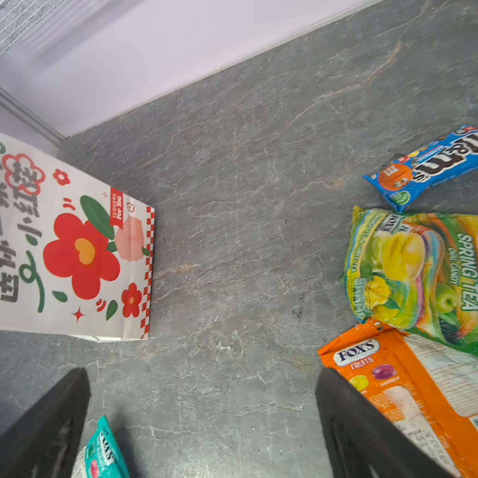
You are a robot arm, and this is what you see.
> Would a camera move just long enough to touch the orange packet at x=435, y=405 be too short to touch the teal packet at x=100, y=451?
yes
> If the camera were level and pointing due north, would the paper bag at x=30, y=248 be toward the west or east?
west
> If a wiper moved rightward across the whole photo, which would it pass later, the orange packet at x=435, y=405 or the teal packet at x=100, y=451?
the orange packet
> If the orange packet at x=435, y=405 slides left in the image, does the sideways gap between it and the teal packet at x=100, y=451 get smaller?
yes
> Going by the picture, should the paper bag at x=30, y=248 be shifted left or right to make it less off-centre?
right
